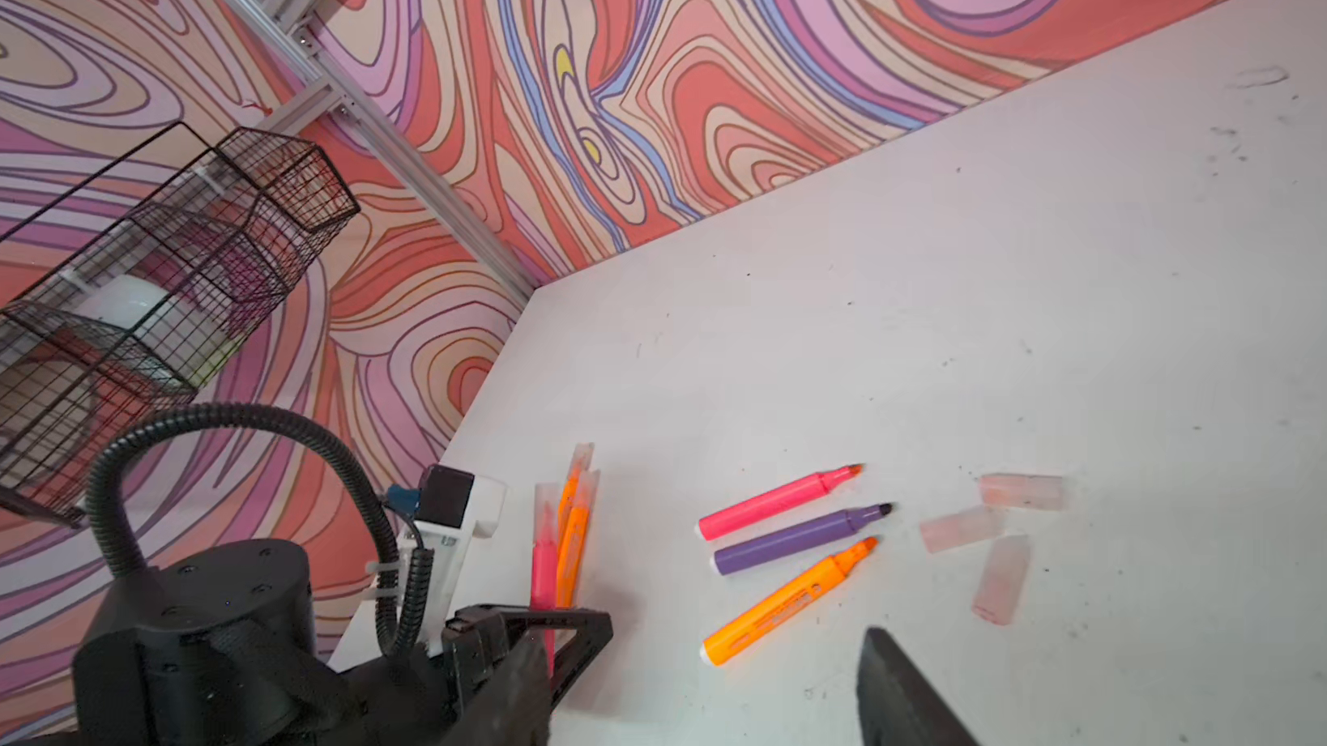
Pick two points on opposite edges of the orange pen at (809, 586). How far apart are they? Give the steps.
Real size ≈ 12.2 cm
Edge pixels: (705, 658), (878, 539)
Size in pixels = √((878 − 705)² + (658 − 539)²) = 210 px
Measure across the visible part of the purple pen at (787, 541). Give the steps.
Real size ≈ 11.8 cm
Edge pixels: (714, 564), (891, 509)
Size in pixels = √((891 − 714)² + (564 − 509)²) = 185 px
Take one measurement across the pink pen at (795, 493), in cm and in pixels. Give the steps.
Real size ≈ 12.1 cm
Edge pixels: (697, 532), (862, 467)
Size in pixels = √((862 − 697)² + (532 − 467)²) = 177 px
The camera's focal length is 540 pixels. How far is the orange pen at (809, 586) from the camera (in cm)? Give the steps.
Depth = focal length × real size / size in pixels = 540 × 12.2 / 210 = 31.4 cm
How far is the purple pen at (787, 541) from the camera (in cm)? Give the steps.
Depth = focal length × real size / size in pixels = 540 × 11.8 / 185 = 34.4 cm
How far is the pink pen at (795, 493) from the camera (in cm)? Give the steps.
Depth = focal length × real size / size in pixels = 540 × 12.1 / 177 = 36.9 cm
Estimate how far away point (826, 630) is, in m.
0.307
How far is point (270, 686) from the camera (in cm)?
21.9
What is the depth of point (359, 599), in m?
0.661
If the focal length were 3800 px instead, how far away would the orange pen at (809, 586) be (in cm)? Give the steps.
Depth = focal length × real size / size in pixels = 3800 × 12.2 / 210 = 220.8 cm
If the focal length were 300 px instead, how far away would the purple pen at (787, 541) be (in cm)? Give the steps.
Depth = focal length × real size / size in pixels = 300 × 11.8 / 185 = 19.1 cm
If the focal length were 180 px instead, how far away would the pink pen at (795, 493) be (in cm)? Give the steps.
Depth = focal length × real size / size in pixels = 180 × 12.1 / 177 = 12.3 cm
